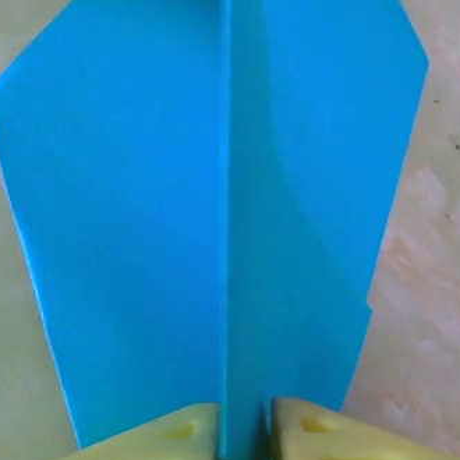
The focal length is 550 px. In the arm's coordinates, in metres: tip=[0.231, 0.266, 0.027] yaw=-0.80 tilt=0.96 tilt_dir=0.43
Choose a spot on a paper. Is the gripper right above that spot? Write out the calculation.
Paper: pixel (137, 198)
Going straight down, the gripper lands at: (246, 425)
Error right in the picture ~ -0.019 m
Error up in the picture ~ 0.046 m
Picture right, in the arm's axes = (cos(yaw), sin(yaw)) = (cos(-0.80), sin(-0.80)) = (0.697, -0.717)
Picture up, in the arm's axes = (-sin(yaw), cos(yaw)) = (0.717, 0.697)
Move = error right * picture right + error up * picture up = -0.019 * (0.697, -0.717) + 0.046 * (0.717, 0.697) = (0.020, 0.046) m
Goal = tip + move = (0.231, 0.266) + (0.020, 0.046) = (0.251, 0.312) m
Length of the move = sqrt(0.020**2 + 0.046**2) = 0.050 m
Lined up (within 0.02 m)? 0.050 >= 0.02, so no
